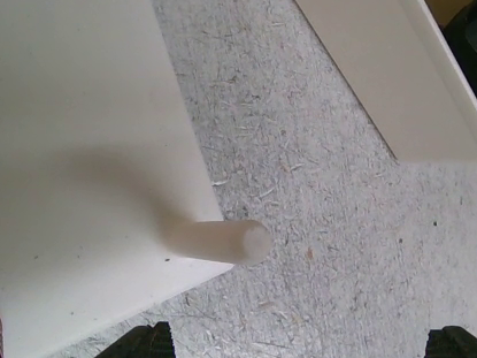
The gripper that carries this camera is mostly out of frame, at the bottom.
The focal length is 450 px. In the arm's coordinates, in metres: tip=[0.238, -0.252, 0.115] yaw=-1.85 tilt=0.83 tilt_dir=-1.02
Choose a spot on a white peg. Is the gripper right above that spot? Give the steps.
White peg: pixel (214, 243)
Where the gripper would land: (161, 308)
Error right in the image ≈ 0.001 m
Error up in the image ≈ 0.024 m
Image right, in the arm's axes = (cos(yaw), sin(yaw)) = (cos(-1.85), sin(-1.85)) = (-0.276, -0.961)
Image up, in the arm's axes = (-sin(yaw), cos(yaw)) = (0.961, -0.276)
Move = error right × image right + error up × image up = 0.001 × (-0.276, -0.961) + 0.024 × (0.961, -0.276) = (0.023, -0.008) m
New position = tip + move = (0.238, -0.252) + (0.023, -0.008) = (0.261, -0.260) m
Distance to move = √(0.023² + (-0.008)²) = 0.024 m
Lined up (within 0.02 m)? 0.024 ≥ 0.02, so no
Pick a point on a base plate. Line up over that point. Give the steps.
Base plate: pixel (41, 144)
Where the gripper would land: (161, 308)
Error right in the image ≈ -0.044 m
Error up in the image ≈ 0.058 m
Image right, in the arm's axes = (cos(yaw), sin(yaw)) = (cos(-1.85), sin(-1.85)) = (-0.276, -0.961)
Image up, in the arm's axes = (-sin(yaw), cos(yaw)) = (0.961, -0.276)
Move = error right × image right + error up × image up = -0.044 × (-0.276, -0.961) + 0.058 × (0.961, -0.276) = (0.068, 0.026) m
New position = tip + move = (0.238, -0.252) + (0.068, 0.026) = (0.306, -0.226) m
Distance to move = √(0.068² + 0.026²) = 0.073 m
Already lined up (within 0.02 m)? 0.073 ≥ 0.02, so no
